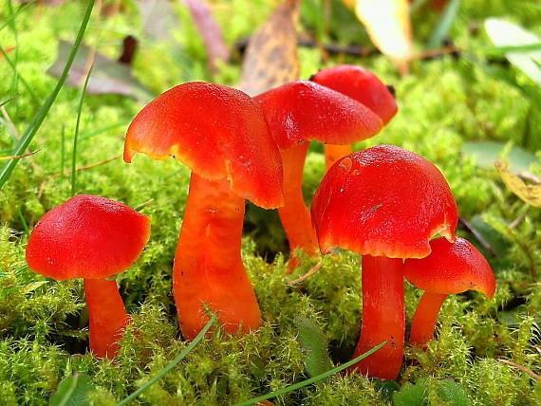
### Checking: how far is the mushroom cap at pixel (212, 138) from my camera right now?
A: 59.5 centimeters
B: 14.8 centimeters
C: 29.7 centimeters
B

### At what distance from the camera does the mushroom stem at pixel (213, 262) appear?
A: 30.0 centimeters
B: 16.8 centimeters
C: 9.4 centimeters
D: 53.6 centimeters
B

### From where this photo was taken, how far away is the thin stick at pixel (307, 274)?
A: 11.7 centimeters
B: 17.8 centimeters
B

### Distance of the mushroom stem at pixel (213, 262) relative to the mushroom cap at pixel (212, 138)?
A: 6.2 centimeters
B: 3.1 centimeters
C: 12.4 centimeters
B

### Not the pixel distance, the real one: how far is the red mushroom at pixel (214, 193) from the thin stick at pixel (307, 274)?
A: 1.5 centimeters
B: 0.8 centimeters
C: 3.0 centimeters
C

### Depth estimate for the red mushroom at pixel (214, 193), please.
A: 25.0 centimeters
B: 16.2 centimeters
B

